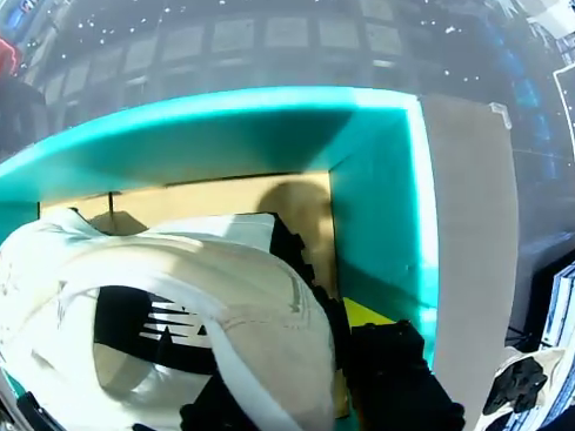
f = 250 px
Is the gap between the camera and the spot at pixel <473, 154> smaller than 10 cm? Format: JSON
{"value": false}

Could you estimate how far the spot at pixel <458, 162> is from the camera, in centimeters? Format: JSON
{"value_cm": 22.7}

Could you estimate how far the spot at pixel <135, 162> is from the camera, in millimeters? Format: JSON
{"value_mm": 120}

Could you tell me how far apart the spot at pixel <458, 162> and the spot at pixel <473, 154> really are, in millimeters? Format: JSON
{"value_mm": 31}

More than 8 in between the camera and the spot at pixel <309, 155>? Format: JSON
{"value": false}

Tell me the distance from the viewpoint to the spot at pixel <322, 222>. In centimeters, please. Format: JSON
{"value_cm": 21.3}

